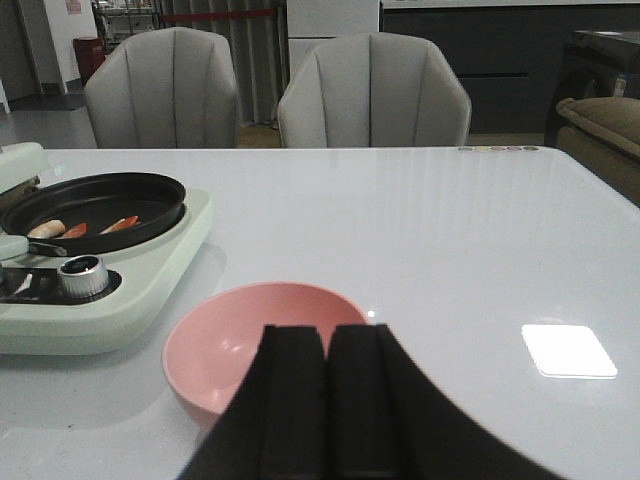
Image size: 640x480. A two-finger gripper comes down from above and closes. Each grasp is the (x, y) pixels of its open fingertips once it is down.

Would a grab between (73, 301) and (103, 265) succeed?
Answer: Yes

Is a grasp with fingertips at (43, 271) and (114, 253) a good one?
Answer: No

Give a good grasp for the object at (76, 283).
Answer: [[45, 292], [122, 273]]

